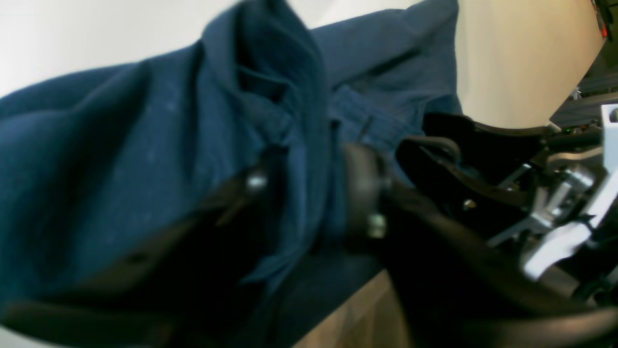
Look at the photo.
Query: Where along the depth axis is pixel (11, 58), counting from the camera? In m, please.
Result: 0.105
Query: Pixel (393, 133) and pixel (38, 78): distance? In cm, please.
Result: 19.3
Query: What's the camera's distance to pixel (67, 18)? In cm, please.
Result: 11.5
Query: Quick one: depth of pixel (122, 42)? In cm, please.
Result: 12.4
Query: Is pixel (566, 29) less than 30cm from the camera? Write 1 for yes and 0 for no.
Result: 0
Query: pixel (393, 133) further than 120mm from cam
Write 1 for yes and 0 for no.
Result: 1
